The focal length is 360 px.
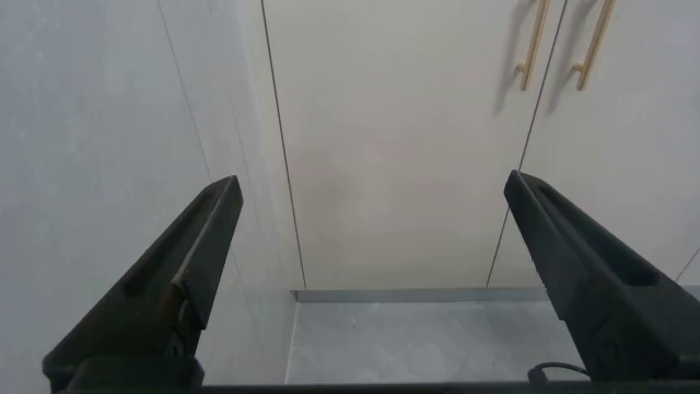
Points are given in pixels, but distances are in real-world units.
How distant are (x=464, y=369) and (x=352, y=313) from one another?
28.6 centimetres

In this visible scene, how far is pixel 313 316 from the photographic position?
892 millimetres

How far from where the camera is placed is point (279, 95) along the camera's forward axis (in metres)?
0.59

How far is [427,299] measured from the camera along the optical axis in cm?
94.5

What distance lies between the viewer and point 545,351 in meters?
0.81

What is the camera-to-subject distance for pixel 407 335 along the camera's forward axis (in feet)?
2.80

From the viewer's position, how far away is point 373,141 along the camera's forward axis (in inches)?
25.66

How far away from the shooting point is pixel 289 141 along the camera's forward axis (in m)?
0.65

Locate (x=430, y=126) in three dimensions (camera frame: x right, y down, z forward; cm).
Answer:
(14.5, -13.3, 63.4)

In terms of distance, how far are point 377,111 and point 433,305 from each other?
0.56 m

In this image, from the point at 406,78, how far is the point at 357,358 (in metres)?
0.60

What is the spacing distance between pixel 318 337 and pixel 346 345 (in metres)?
0.07

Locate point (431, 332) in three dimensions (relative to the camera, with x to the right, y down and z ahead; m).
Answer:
(0.200, 0.316, 0.862)

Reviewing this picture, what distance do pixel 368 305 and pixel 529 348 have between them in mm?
391

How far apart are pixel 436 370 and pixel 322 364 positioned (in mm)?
254

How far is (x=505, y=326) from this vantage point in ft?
2.86

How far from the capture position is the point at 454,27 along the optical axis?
0.53 metres

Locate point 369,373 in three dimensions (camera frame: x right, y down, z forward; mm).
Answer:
(45, 377, 778)
